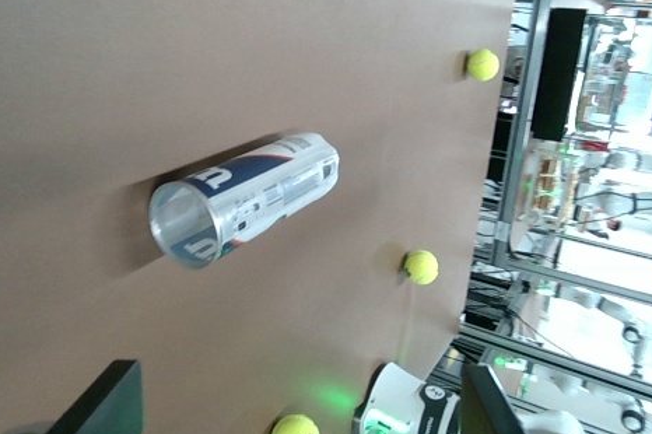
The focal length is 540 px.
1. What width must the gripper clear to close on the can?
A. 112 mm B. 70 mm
B. 70 mm
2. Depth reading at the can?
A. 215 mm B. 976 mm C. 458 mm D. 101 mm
C. 458 mm
